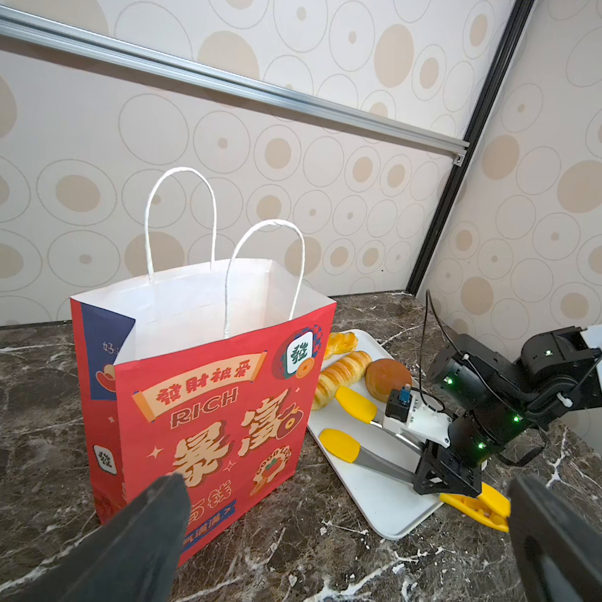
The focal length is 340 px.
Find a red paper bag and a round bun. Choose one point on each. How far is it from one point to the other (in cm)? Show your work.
Red paper bag: pixel (148, 324), depth ≈ 33.3 cm
Round bun: pixel (389, 374), depth ≈ 65.9 cm
Gap in the image plane ≈ 30.1 cm
Depth gap = 65.9 − 33.3 = 32.6 cm
Distance = √(gap in the image plane² + depth gap²) = √(30.1² + 32.6²) = 44.4 cm
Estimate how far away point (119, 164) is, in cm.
56.4
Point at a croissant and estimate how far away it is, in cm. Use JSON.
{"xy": [345, 370], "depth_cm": 65.1}
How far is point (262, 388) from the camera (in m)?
0.331
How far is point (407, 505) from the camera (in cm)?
48.9
